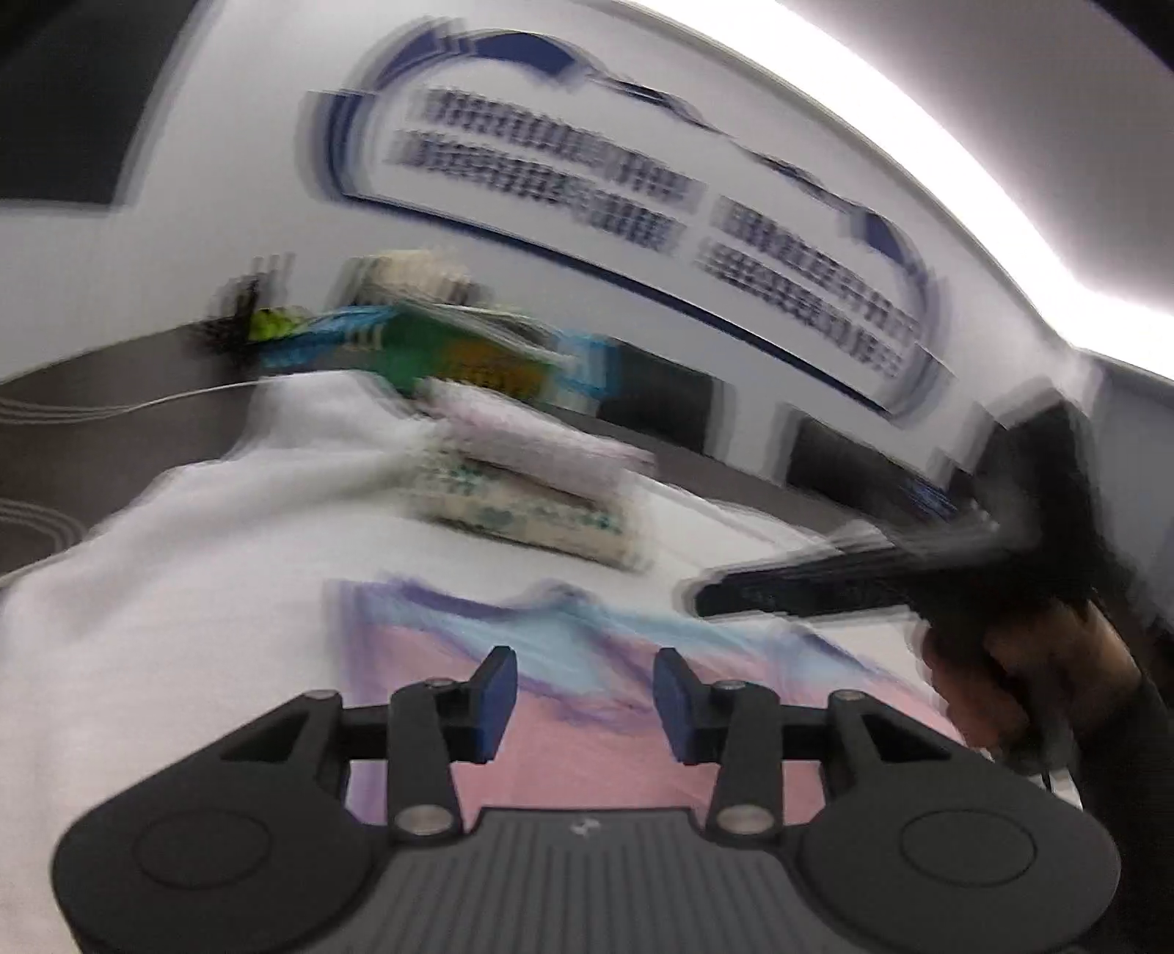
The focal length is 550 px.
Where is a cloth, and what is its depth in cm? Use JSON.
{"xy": [491, 428], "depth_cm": 40.3}
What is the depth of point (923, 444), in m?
3.20
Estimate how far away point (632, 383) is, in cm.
178.4
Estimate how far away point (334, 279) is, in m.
2.21
